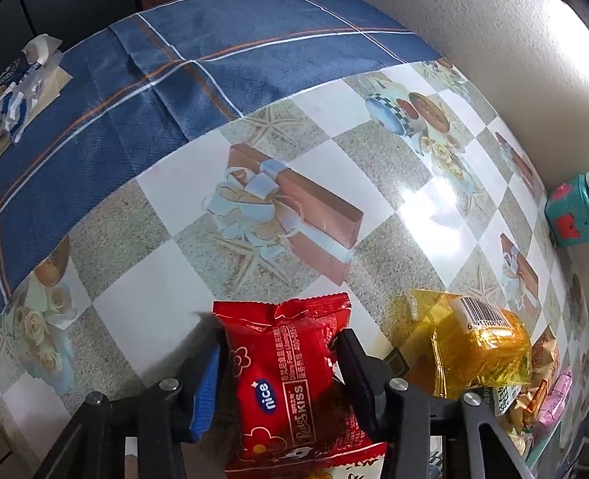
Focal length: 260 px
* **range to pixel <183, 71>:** 16.9 cm
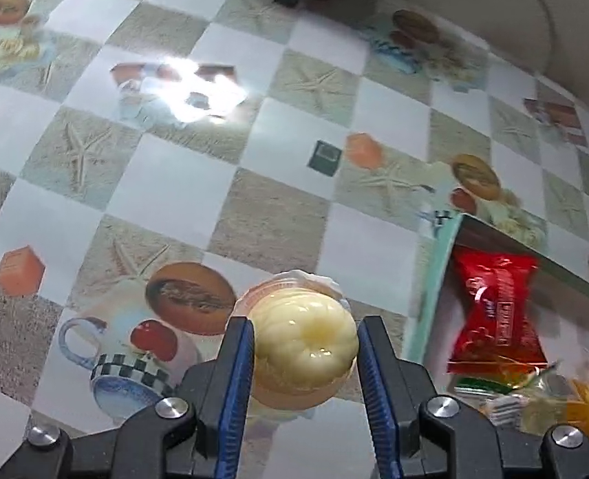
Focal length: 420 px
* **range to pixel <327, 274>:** 25.9 cm
